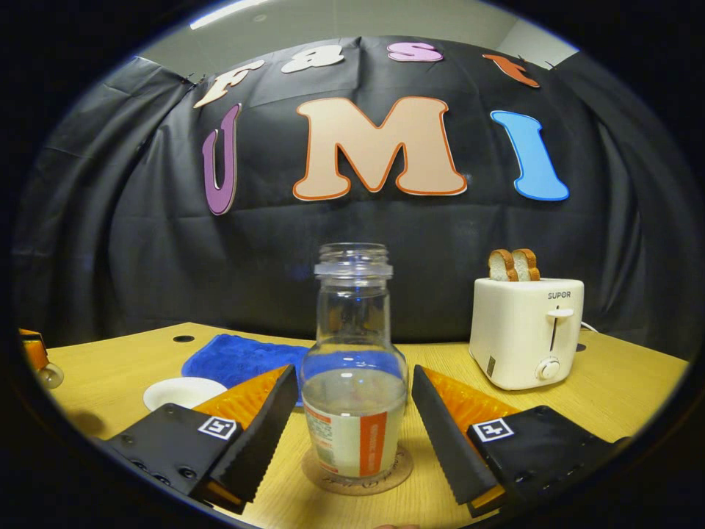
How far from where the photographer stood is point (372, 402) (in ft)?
0.337

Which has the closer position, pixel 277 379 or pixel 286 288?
pixel 277 379

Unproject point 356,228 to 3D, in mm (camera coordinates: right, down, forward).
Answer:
(9, -89, 513)

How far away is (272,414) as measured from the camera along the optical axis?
9.2 cm

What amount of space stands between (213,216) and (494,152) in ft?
2.487

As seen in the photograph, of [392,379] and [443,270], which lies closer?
[392,379]

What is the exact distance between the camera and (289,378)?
135 millimetres

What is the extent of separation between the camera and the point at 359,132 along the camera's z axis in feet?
1.634

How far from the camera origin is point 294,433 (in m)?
0.183

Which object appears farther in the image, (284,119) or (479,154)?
(284,119)

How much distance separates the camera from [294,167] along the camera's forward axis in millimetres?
531

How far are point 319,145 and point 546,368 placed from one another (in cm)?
67.4

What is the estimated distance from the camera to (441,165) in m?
0.470

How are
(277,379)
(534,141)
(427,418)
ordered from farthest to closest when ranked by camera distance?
(534,141) > (277,379) > (427,418)

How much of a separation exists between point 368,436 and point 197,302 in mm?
650

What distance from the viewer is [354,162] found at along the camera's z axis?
502 mm

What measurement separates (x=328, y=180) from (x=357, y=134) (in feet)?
0.512

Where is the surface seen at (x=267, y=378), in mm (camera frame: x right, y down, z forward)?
(-55, 82, 127)

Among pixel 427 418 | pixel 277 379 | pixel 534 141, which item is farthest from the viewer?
pixel 534 141

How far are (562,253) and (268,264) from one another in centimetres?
75.8

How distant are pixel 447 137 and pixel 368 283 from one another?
55.3 cm

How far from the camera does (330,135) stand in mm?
509

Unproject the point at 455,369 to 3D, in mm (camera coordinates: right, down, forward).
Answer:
(172, 201, 330)
